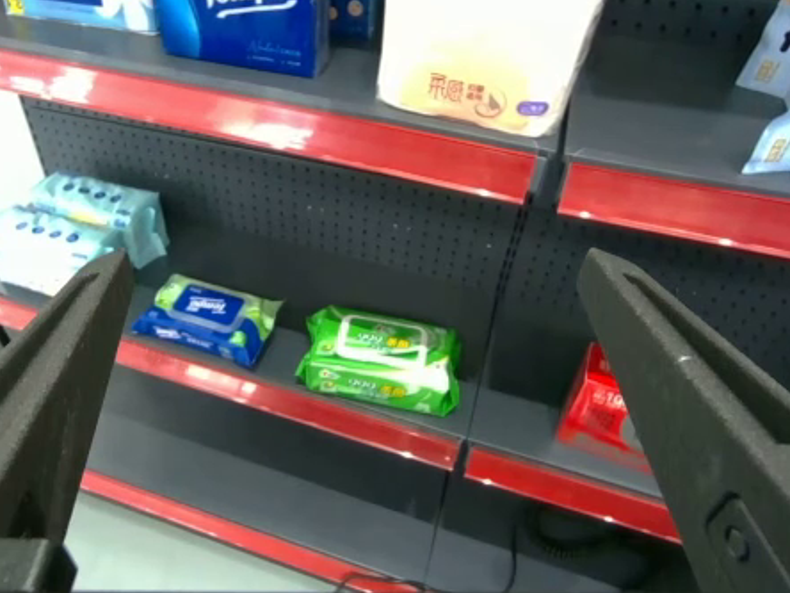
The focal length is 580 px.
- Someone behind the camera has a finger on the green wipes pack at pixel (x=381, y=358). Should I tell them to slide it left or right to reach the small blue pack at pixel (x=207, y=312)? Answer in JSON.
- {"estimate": "left"}
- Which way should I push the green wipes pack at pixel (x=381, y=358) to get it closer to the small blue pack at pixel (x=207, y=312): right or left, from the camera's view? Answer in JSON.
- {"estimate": "left"}
